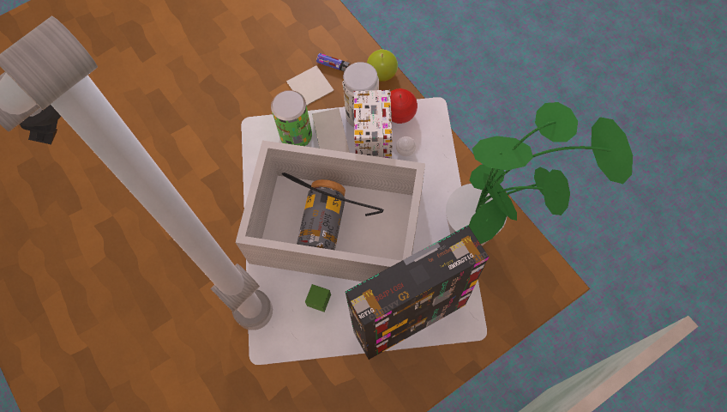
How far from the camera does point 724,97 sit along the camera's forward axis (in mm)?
2136

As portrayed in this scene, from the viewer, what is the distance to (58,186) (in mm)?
1285

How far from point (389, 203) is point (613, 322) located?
3.194 ft

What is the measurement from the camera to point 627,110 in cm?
212.8

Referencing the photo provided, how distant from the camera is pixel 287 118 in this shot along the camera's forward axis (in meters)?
1.19

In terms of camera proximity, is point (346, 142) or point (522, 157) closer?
point (522, 157)

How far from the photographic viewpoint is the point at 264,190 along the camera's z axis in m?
1.19

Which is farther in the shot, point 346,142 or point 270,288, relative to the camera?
point 346,142

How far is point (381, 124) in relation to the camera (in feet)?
3.72

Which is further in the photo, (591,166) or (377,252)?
(591,166)

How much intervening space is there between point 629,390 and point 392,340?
1.02 meters

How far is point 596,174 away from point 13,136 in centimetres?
163.0

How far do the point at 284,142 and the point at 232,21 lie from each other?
34.8 centimetres

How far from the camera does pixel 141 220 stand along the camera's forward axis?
4.107ft

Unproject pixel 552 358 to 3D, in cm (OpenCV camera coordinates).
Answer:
(53.8, 43.3, 182.5)

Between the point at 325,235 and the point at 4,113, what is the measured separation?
22.44 inches

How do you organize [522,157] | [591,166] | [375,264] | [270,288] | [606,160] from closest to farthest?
[606,160], [522,157], [375,264], [270,288], [591,166]

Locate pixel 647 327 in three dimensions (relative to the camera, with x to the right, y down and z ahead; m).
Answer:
(0.820, 0.350, 1.850)

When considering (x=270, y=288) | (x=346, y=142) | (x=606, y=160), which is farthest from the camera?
(x=346, y=142)

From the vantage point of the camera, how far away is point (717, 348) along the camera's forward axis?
5.976ft

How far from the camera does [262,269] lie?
1203 millimetres

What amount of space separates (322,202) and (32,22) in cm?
83.2

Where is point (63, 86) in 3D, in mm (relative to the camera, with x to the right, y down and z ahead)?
(-246, -98, 527)
